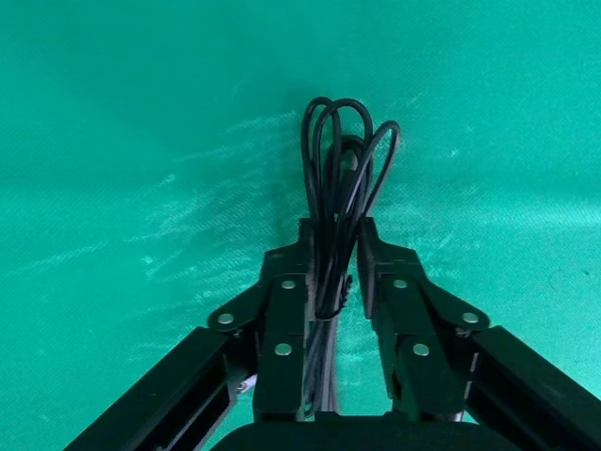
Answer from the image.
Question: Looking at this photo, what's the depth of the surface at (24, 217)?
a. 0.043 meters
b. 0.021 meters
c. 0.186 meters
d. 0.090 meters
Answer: c. 0.186 meters

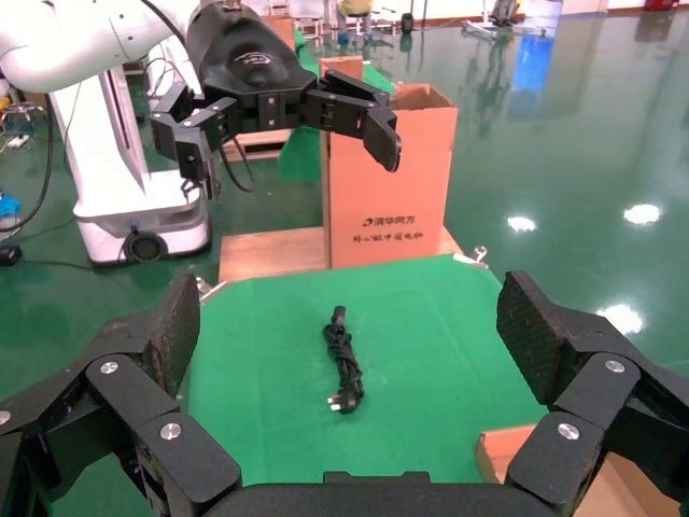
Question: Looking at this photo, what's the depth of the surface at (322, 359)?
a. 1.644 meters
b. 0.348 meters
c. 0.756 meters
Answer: c. 0.756 meters

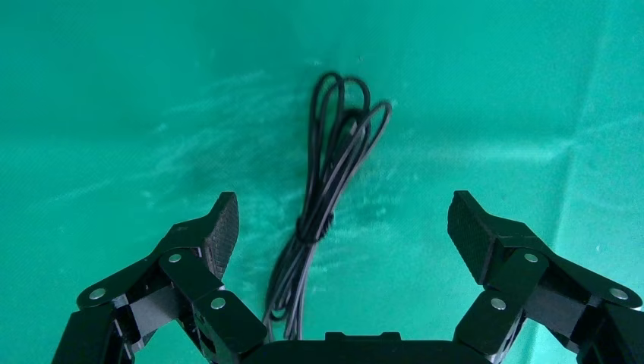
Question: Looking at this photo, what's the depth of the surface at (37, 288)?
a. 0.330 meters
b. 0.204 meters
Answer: b. 0.204 meters

